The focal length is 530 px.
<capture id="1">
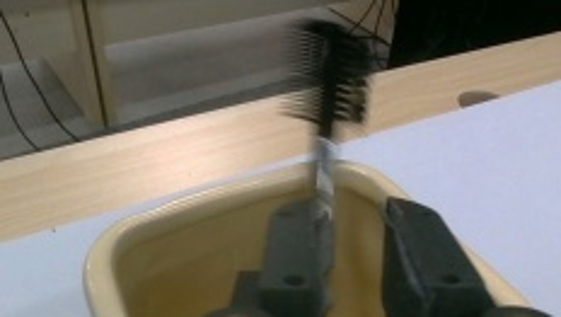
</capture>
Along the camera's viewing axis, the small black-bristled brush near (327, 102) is 12.8 centimeters out.
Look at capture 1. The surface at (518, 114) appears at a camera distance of 39.7 centimeters.
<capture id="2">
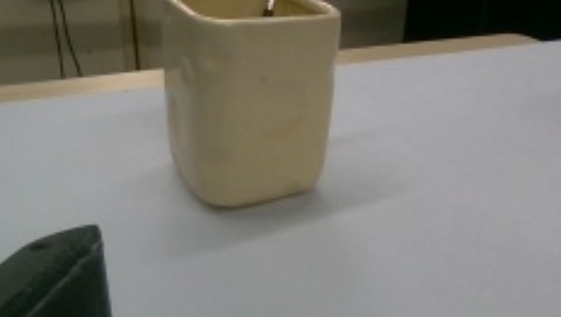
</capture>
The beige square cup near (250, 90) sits 26.9 centimeters from the camera.
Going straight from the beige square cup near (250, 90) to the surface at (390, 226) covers 11.3 centimeters.
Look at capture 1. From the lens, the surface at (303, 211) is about 10.4 centimeters away.
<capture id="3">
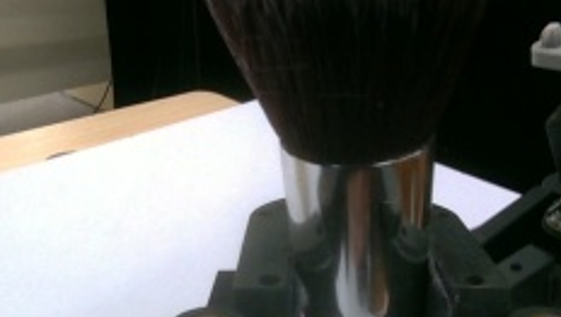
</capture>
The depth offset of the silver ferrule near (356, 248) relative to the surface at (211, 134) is -44.3 centimeters.
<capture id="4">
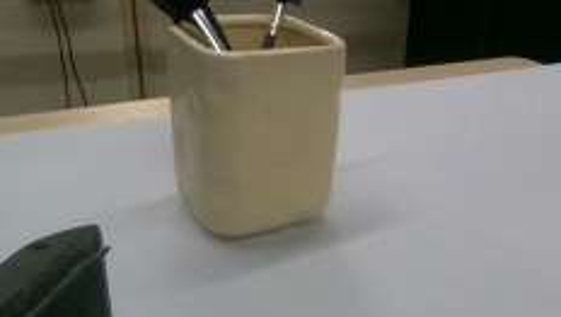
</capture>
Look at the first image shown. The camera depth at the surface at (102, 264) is 11.0 centimeters.
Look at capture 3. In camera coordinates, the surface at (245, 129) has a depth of 54.5 centimeters.
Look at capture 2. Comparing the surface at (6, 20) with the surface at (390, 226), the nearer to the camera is the surface at (390, 226).
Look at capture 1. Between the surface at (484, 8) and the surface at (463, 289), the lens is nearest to the surface at (463, 289).
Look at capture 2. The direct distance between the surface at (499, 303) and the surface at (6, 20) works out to 140.6 centimeters.
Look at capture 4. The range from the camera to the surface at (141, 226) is 31.4 centimeters.
